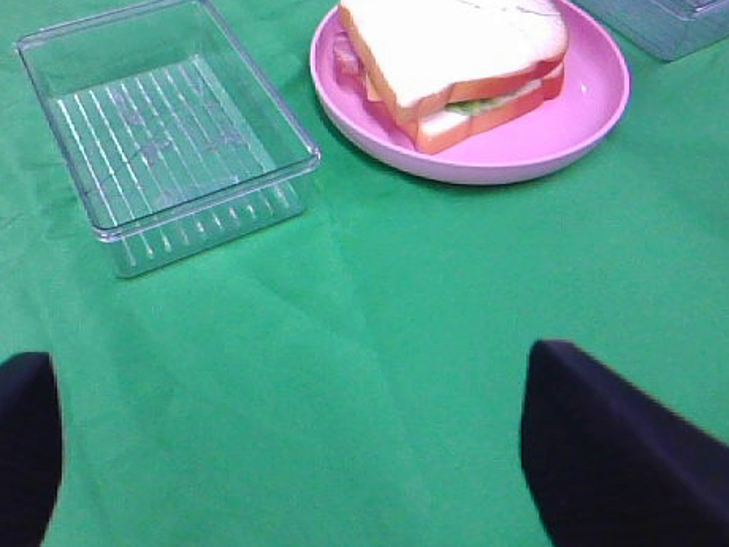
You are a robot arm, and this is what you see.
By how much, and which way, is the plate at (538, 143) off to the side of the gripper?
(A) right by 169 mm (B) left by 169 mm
A
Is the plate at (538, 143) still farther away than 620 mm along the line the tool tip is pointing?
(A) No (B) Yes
A
